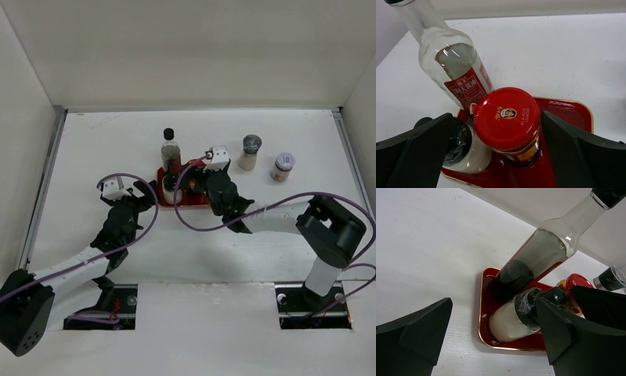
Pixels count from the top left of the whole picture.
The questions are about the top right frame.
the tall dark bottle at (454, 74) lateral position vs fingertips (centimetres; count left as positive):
5
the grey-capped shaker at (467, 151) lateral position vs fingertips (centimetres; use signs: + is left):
4
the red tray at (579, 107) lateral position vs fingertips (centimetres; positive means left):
-14
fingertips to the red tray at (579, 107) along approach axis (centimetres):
7
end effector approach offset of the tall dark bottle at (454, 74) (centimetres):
4
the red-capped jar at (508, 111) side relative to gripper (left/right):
right
